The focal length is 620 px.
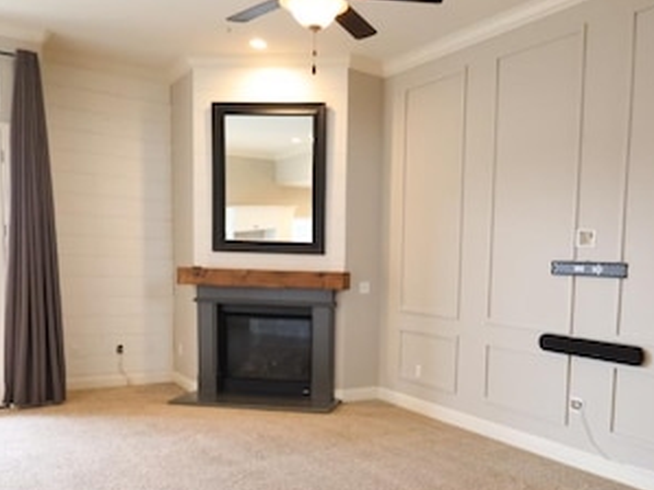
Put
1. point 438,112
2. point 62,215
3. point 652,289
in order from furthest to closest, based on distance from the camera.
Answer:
1. point 62,215
2. point 438,112
3. point 652,289

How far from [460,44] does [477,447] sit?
10.3 feet

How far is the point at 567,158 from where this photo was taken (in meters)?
4.06

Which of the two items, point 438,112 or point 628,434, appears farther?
point 438,112

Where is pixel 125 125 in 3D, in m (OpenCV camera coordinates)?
(-1.84, -1.09, 6.65)

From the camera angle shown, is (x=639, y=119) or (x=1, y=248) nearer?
(x=639, y=119)

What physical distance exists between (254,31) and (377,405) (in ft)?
10.8

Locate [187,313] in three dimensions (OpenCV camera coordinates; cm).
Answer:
(-131, 70, 642)

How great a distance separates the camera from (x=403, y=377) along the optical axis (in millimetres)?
5563

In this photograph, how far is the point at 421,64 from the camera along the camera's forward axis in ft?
18.1

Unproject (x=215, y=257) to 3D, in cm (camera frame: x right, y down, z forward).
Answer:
(-96, 14, 599)

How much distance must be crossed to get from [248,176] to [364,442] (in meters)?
2.70

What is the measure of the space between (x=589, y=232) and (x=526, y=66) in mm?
1347

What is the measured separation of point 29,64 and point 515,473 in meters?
5.03

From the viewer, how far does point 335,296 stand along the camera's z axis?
5.67 metres

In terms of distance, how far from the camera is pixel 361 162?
5.80 metres

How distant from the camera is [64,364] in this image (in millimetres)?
5945

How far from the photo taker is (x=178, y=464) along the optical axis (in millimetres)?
4074

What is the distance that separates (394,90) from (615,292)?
295 centimetres

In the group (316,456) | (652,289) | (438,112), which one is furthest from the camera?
(438,112)

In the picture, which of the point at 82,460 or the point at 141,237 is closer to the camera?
the point at 82,460

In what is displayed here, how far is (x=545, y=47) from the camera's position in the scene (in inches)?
169

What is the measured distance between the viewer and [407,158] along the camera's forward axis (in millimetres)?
5601
